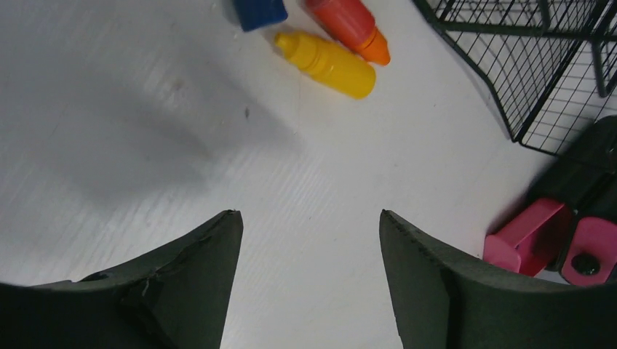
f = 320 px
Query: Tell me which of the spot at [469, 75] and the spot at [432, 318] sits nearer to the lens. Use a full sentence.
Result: Of the spot at [469, 75] and the spot at [432, 318], the lower depth value goes to the spot at [432, 318].
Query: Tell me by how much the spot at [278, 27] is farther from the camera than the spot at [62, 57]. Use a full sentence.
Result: From the camera, the spot at [278, 27] is more distant than the spot at [62, 57] by 4cm.
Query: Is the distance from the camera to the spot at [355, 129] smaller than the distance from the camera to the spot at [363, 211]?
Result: yes
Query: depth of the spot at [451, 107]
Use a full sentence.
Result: The depth of the spot at [451, 107] is 27cm.
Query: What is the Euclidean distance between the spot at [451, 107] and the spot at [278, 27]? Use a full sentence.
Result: The distance from the spot at [451, 107] to the spot at [278, 27] is 18cm.
